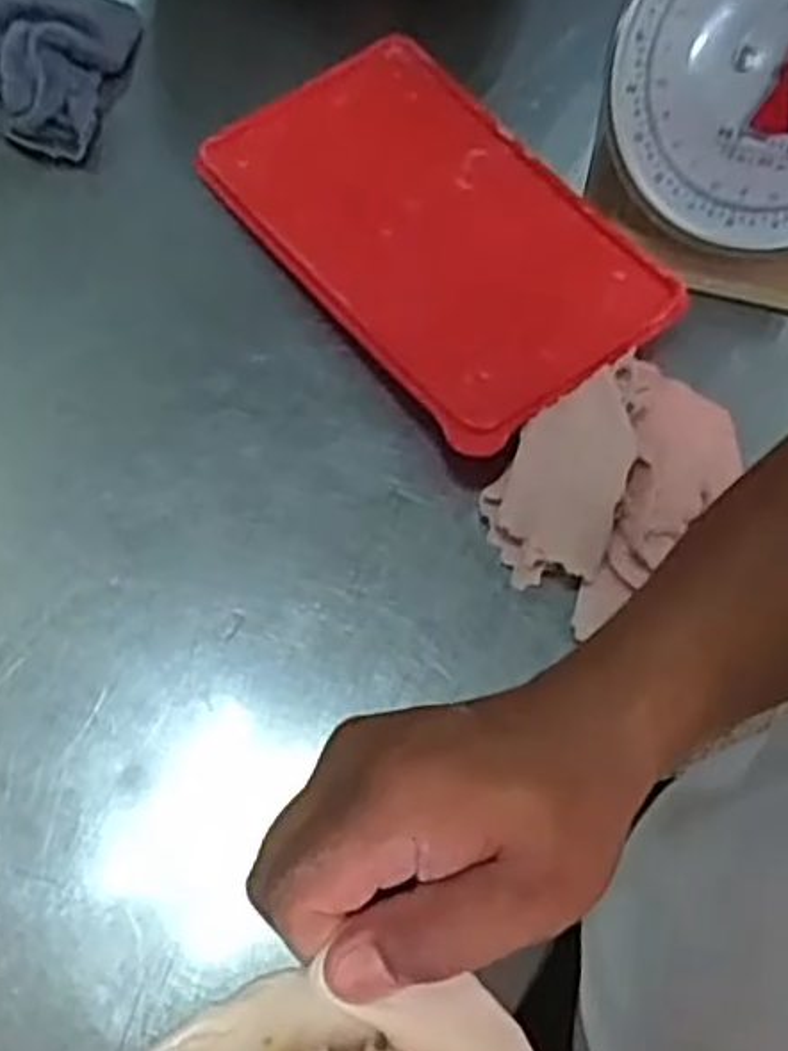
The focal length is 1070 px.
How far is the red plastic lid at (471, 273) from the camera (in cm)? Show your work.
Edges: (301, 84), (580, 385)
True size ≈ 25.9 cm
Size in pixels = √((580 - 301)² + (385 - 84)²) = 410 px
Depth = focal length × true size / size in pixels = 1070 × 25.9 / 410 = 67.6 cm
